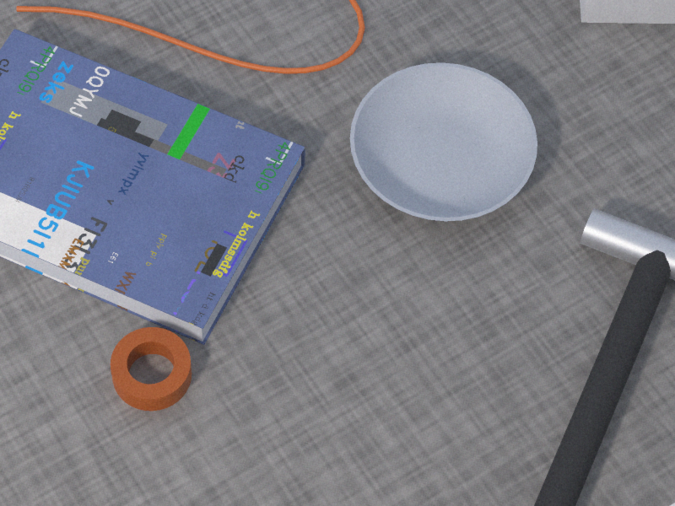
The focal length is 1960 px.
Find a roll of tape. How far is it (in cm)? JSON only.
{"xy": [142, 347], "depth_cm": 133.8}
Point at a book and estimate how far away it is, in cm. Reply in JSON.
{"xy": [132, 186], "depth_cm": 138.5}
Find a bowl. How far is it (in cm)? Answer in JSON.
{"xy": [443, 142], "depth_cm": 143.5}
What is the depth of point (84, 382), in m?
1.337
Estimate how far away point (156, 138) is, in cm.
140.5
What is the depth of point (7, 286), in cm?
137.2
